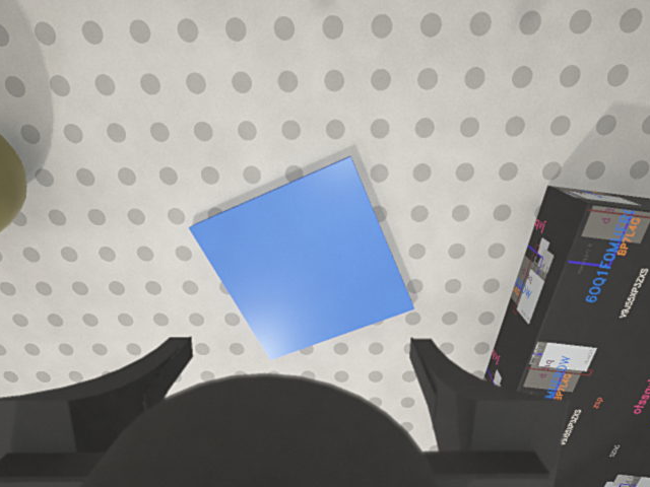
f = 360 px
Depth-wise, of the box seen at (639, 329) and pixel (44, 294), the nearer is the box seen at (639, 329).
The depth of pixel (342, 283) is 21 centimeters.
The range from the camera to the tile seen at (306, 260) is 20 centimeters.
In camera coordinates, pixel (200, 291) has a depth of 22 centimeters.
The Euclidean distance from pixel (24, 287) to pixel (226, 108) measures 17 centimeters.
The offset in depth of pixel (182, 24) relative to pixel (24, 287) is -6 centimeters.
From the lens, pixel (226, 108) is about 18 centimeters away.
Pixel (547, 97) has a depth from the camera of 17 centimeters.
